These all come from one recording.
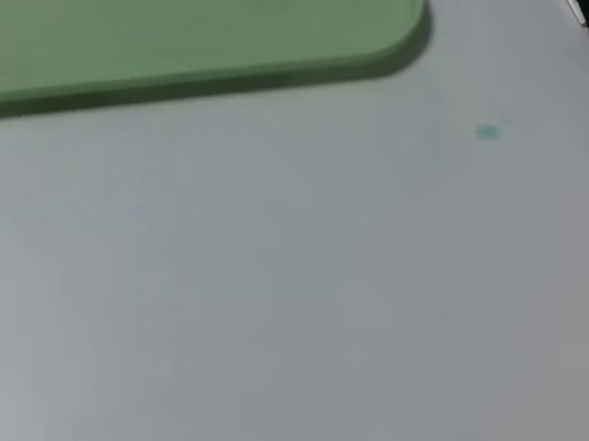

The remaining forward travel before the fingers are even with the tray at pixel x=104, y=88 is 11 inches.
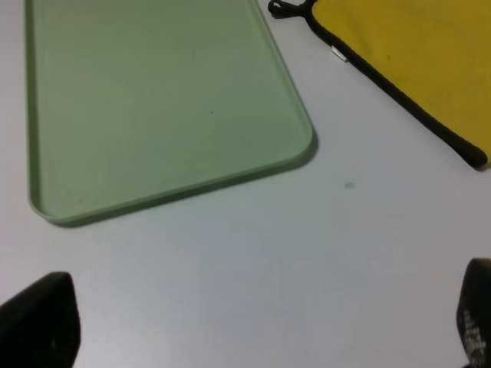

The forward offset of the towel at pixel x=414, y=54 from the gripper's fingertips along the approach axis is 16 inches.
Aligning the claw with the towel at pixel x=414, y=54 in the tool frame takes 7 inches to the right and 0 inches up.
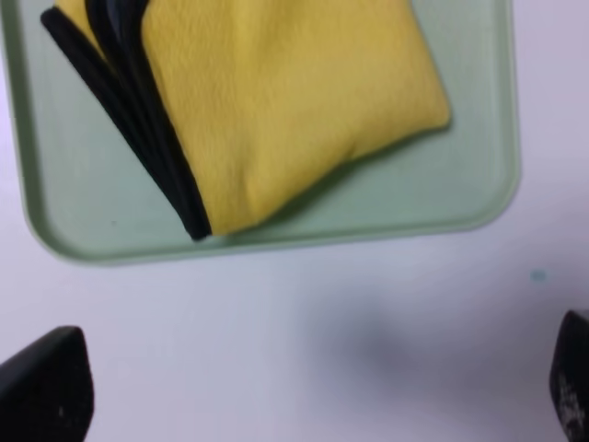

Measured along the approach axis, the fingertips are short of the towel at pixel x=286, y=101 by 7 inches.
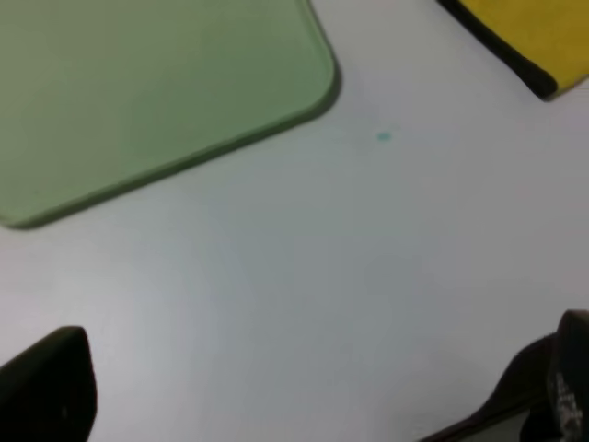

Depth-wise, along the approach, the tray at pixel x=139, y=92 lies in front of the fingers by 12 inches.
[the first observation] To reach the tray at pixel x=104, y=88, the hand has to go left.
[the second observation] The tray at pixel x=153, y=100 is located 15 inches from the end effector's fingertips.
